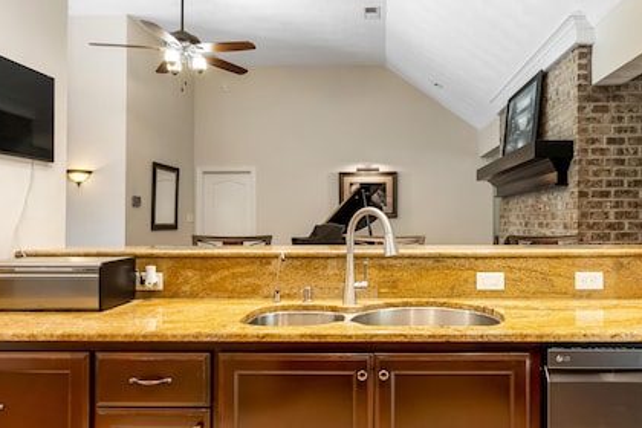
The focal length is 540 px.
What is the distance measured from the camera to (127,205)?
5.68 metres

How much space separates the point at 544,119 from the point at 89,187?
4401 mm

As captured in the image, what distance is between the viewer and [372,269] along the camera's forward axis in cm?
227

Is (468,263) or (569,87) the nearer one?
(468,263)

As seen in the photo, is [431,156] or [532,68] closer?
[532,68]

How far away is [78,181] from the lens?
5.56 metres

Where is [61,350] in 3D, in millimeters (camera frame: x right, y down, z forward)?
(-779, 416, 1717)

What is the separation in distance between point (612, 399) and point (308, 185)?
6463mm

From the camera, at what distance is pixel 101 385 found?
5.57ft

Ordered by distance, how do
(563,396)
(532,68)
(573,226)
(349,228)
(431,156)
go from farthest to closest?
(431,156)
(532,68)
(573,226)
(349,228)
(563,396)

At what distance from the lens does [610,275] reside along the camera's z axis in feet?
7.03

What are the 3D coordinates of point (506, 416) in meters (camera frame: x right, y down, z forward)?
(0.56, 0.61, 1.56)

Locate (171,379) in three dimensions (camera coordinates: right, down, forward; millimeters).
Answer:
(-445, 502, 1673)

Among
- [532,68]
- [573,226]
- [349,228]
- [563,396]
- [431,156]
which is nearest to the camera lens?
[563,396]

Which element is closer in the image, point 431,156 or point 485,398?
point 485,398

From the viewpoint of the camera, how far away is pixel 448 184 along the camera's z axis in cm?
765

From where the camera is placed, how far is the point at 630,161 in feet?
11.4

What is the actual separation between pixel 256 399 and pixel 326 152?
250 inches

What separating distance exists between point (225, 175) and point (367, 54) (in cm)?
265

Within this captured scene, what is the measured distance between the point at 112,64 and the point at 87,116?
0.58 meters

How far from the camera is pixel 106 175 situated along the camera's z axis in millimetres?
5614

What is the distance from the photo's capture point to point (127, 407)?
5.53 feet

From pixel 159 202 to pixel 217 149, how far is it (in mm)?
1557
